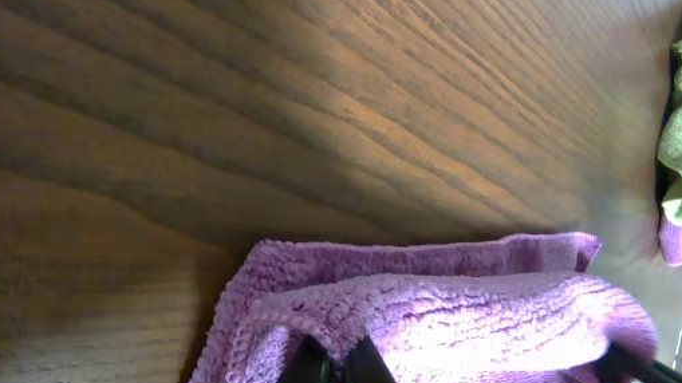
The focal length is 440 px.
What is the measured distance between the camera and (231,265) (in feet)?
0.383

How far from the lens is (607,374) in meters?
0.253

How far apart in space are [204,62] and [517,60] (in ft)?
0.535

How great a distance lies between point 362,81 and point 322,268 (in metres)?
0.061

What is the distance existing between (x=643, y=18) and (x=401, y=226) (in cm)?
31.7

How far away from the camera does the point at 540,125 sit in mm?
240

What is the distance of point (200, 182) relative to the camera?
107mm

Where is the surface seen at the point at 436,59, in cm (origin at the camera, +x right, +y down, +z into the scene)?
(3.6, -5.0, 16.6)

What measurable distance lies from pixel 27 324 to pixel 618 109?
1.247 ft

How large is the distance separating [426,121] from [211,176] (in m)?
0.091

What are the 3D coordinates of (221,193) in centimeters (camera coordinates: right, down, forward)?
(-3.1, 0.0, 11.1)

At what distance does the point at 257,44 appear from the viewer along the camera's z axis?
0.369 feet

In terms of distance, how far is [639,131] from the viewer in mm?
384

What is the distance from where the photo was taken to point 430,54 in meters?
0.163

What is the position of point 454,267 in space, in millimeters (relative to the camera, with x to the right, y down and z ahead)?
(49, 33, 188)

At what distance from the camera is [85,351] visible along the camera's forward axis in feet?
0.307

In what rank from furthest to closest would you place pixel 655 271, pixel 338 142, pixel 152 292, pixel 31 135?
pixel 655 271, pixel 338 142, pixel 152 292, pixel 31 135

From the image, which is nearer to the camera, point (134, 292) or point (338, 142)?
point (134, 292)

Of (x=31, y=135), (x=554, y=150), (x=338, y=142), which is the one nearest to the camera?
(x=31, y=135)

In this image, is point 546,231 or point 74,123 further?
point 546,231

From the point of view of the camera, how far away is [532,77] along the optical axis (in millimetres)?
225

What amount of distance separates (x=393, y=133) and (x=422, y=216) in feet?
0.129

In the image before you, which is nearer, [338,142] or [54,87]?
[54,87]
